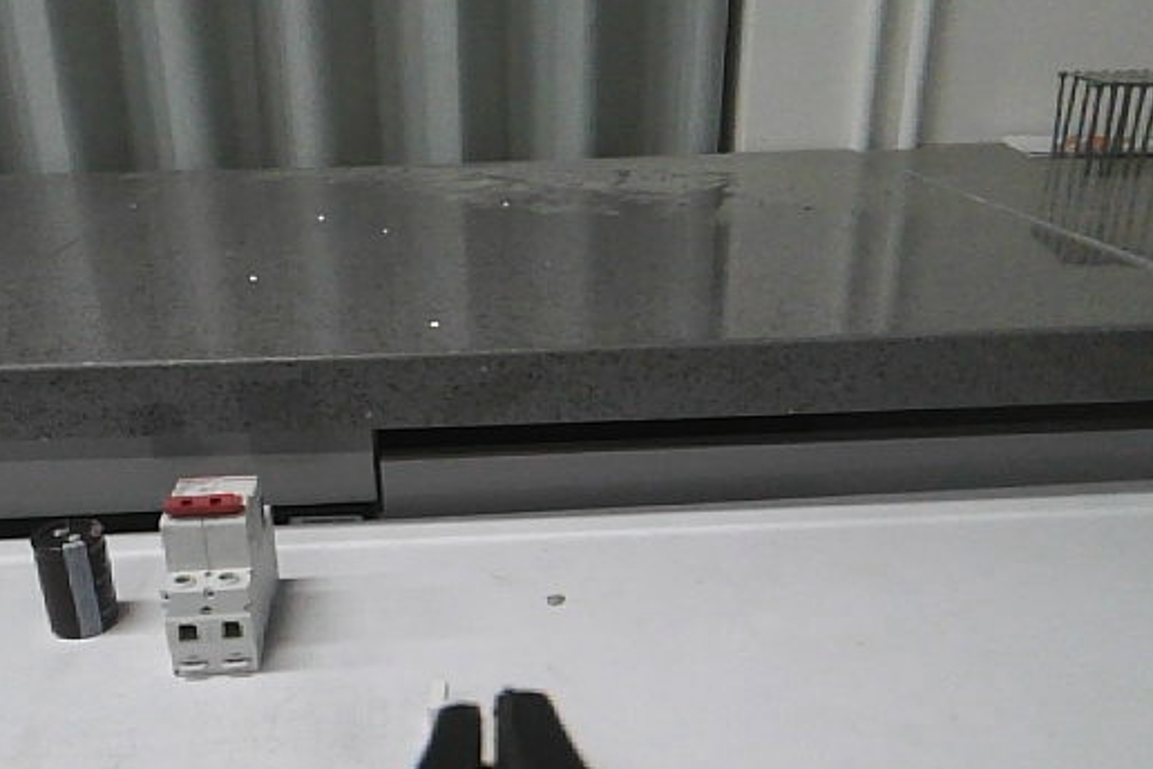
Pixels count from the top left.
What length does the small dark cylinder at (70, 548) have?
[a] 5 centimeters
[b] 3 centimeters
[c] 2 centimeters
[a]
